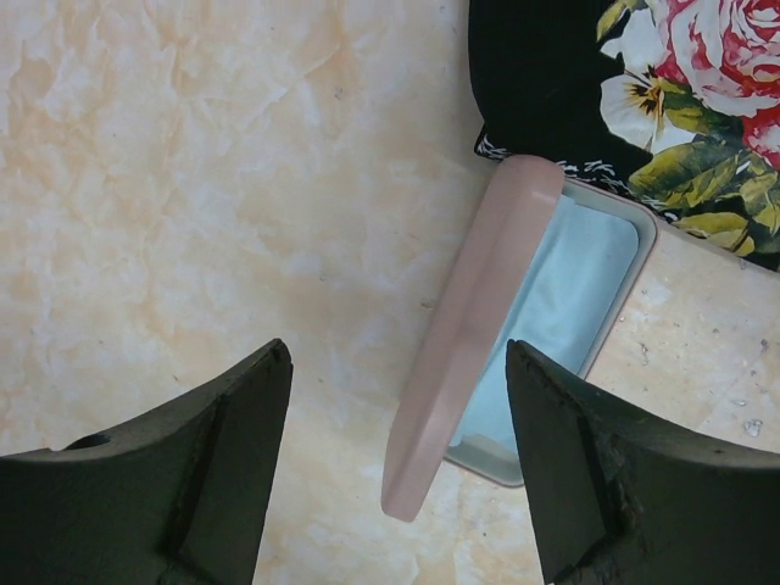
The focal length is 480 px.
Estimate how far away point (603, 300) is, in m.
0.242
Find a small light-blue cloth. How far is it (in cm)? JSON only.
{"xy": [589, 246], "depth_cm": 23.8}
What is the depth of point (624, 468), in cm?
7.1
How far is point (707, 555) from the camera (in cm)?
5.7
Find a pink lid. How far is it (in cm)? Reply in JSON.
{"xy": [524, 191], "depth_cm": 16.3}
